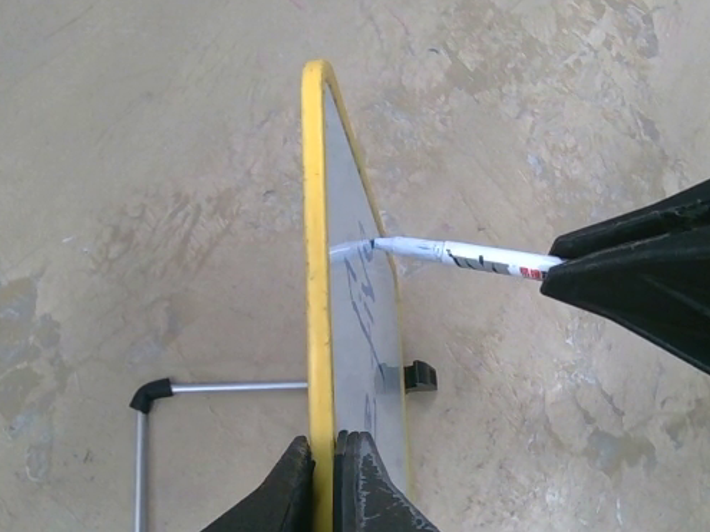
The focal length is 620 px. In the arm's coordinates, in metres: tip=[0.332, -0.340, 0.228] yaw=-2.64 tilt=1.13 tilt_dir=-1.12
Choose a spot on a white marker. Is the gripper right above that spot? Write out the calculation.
White marker: at (488, 258)
Spot straight below the gripper: (312, 488)
Gap right in the picture ≈ 0.063 m
Gap up in the picture ≈ 0.081 m
Picture right, in the arm's axes = (cos(yaw), sin(yaw)) = (cos(-2.64), sin(-2.64)) = (-0.877, -0.481)
Picture up, in the arm's axes = (-sin(yaw), cos(yaw)) = (0.481, -0.877)
Move = gap right × picture right + gap up × picture up = 0.063 × (-0.877, -0.481) + 0.081 × (0.481, -0.877) = (-0.016, -0.101) m
Target = tip + move = (0.332, -0.340) + (-0.016, -0.101) = (0.316, -0.441) m
Length of the move = √((-0.016)² + (-0.101)²) = 0.102 m
Lined up (within 0.02 m)? 0.102 ≥ 0.02, so no
